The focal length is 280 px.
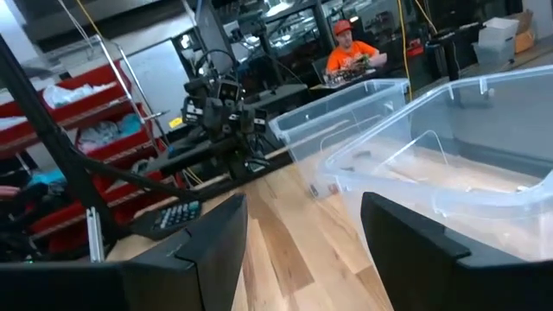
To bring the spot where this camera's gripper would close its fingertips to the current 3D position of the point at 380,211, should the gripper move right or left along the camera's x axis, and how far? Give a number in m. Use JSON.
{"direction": "right", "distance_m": 0.021}

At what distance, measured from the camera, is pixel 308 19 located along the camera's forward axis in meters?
3.623

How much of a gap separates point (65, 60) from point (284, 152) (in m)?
2.546

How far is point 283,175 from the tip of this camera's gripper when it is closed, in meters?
0.615

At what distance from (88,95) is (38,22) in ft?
4.933

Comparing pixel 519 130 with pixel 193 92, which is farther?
pixel 193 92

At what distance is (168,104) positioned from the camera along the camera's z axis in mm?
3188

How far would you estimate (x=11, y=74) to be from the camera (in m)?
0.605

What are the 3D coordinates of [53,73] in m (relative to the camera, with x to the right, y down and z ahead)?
(-1.975, -0.722, 2.401)

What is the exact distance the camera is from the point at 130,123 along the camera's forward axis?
237.0cm

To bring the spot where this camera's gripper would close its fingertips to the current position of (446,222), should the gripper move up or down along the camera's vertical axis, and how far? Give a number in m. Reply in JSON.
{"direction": "down", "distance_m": 0.021}

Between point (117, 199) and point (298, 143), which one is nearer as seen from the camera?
point (298, 143)

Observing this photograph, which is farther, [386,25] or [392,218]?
[386,25]

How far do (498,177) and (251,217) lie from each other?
419 millimetres

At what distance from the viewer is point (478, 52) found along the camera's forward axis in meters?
3.419

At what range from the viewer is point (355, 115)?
48.6cm

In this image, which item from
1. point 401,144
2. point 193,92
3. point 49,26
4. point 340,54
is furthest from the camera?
point 49,26

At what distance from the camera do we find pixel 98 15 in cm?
301.7

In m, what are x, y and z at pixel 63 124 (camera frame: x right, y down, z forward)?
(-1.736, -0.258, 2.212)

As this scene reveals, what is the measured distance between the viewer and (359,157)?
0.996 feet

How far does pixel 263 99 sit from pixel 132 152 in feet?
5.143

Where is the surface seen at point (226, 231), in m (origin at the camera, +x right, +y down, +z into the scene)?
(-0.015, 0.020, 0.077)

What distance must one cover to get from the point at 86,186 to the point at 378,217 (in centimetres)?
79.4

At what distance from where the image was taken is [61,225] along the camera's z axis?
2.222 meters

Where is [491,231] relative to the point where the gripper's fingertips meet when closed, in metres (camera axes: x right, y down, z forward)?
(0.110, 0.024, 0.050)

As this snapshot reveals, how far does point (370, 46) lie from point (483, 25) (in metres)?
1.210

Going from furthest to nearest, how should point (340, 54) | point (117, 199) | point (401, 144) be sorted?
point (340, 54) > point (117, 199) > point (401, 144)
